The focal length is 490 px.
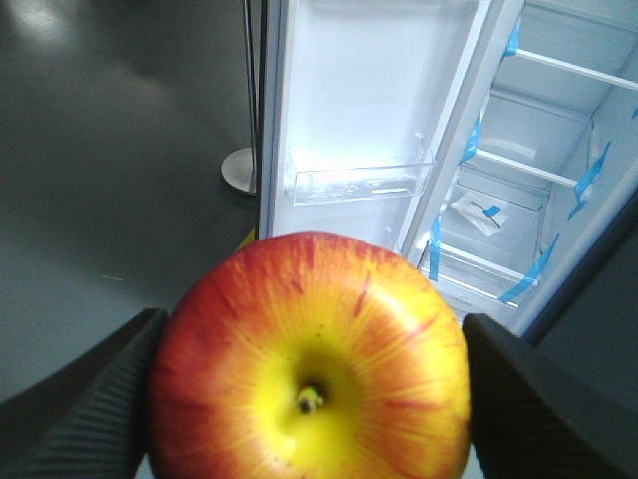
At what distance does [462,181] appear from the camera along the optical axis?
155.4cm

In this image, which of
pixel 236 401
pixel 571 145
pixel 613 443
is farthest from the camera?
pixel 571 145

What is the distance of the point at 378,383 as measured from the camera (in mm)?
94

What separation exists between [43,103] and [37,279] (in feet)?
3.34

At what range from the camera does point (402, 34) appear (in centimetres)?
79.5

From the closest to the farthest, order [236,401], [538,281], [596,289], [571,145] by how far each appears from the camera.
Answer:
[236,401] → [596,289] → [538,281] → [571,145]

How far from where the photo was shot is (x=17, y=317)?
1453mm

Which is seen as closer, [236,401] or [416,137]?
[236,401]

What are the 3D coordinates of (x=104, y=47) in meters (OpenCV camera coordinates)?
(-1.099, -0.916, 2.574)

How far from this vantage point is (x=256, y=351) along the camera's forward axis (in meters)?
0.10

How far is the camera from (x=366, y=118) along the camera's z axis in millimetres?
901

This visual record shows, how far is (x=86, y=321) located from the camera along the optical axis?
4.795 feet

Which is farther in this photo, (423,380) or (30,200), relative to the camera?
(30,200)

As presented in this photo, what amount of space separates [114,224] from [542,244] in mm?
1382

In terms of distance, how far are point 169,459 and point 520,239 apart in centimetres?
144.8

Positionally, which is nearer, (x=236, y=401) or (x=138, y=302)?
(x=236, y=401)

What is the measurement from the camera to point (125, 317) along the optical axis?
4.703ft

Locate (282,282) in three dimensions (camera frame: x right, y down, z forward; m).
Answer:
(-0.007, 0.012, 0.098)

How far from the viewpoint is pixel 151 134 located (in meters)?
2.11

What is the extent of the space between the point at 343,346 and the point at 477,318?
3.3 centimetres

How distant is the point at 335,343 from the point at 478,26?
0.81 meters

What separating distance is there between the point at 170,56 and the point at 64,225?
48.40 inches

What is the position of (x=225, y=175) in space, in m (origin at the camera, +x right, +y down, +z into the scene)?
(-0.356, -0.191, 1.931)
